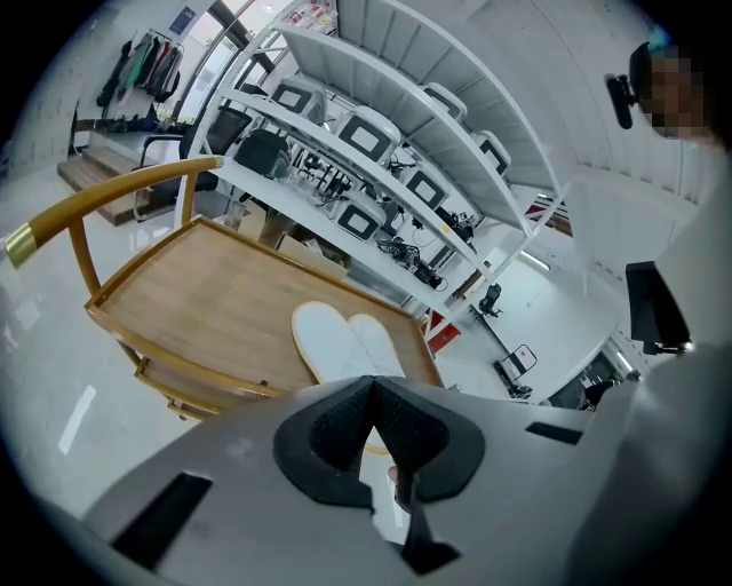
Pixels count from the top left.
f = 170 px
Q1. The spot at column 516, row 275 or the spot at column 388, row 300, which one's closer?
A1. The spot at column 388, row 300

Q2. Please compute the straight-line distance between the spot at column 260, row 354 and the spot at column 478, row 369.
A2. About 319.7 cm

Q3. Which has the larger distance to the camera, the spot at column 279, row 372 or the spot at column 478, row 369?
A3. The spot at column 478, row 369

Q4. What's the camera depth reading for the spot at column 316, row 227?
A4. About 82.9 cm

Q5. Depth of the spot at column 353, row 251 from the viewer?
A5. About 91.6 cm

Q6. Give me the range from the camera to the spot at column 260, row 354.
A6. About 20.9 cm

